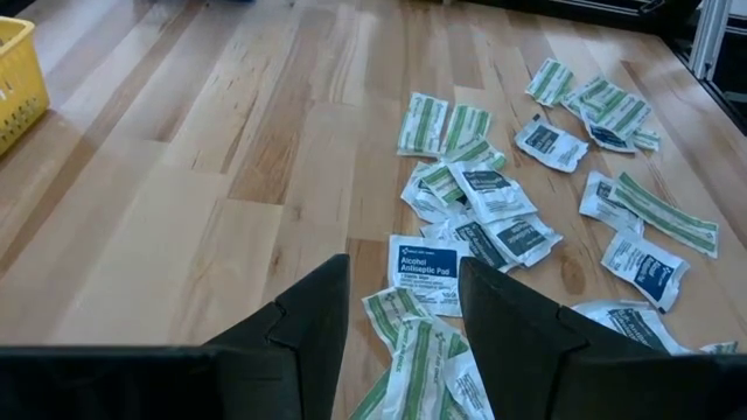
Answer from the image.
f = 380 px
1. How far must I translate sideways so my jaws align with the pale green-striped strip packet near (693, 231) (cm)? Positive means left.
-23.9
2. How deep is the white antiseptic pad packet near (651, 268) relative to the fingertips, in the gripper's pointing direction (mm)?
137
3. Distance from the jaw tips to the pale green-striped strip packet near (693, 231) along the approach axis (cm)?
17.5
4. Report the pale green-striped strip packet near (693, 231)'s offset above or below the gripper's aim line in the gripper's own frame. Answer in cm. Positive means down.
5.9
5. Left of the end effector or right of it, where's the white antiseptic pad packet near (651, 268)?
right
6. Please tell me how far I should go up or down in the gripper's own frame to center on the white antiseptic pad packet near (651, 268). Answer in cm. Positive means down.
7.1
